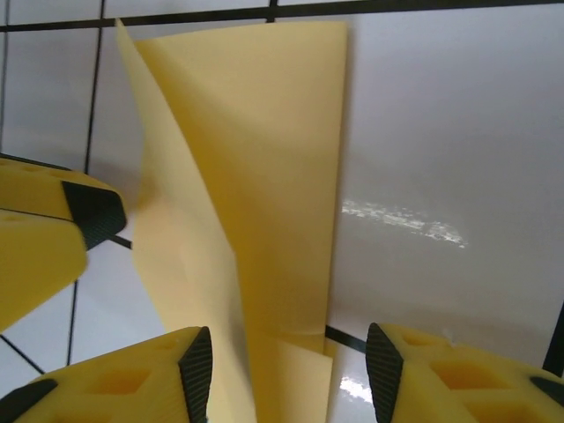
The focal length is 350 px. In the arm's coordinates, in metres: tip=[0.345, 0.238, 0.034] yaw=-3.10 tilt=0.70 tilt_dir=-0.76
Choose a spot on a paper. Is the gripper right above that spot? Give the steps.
Paper: pixel (264, 176)
Going straight down, the gripper lands at: (324, 321)
Gap right in the picture ≈ -0.020 m
Gap up in the picture ≈ 0.049 m
Picture right, in the arm's axes = (cos(yaw), sin(yaw)) = (cos(-3.10), sin(-3.10)) = (-0.999, -0.042)
Picture up, in the arm's axes = (-sin(yaw), cos(yaw)) = (0.042, -0.999)
Move = gap right × picture right + gap up × picture up = -0.020 × (-0.999, -0.042) + 0.049 × (0.042, -0.999) = (0.022, -0.048) m
New position = tip + move = (0.345, 0.238) + (0.022, -0.048) = (0.367, 0.190) m
Length of the move = √(0.022² + (-0.048)²) = 0.053 m
Lined up (within 0.02 m)? 0.053 ≥ 0.02, so no
